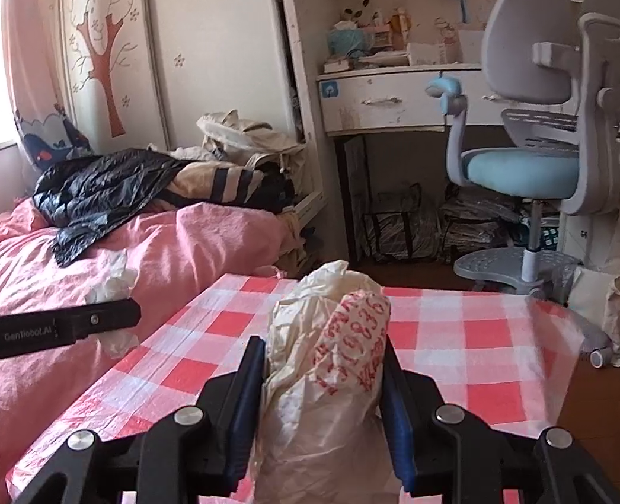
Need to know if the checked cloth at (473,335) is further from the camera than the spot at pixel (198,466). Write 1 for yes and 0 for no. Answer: 1
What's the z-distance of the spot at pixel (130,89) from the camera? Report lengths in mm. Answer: Around 1343 millimeters.
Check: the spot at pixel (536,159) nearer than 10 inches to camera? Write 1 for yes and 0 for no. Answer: 0
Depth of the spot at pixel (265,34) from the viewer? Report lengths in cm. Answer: The depth is 110.5 centimeters.
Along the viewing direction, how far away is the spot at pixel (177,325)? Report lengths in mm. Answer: The depth is 508 millimeters.
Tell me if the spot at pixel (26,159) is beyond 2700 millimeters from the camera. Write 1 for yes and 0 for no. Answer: 0
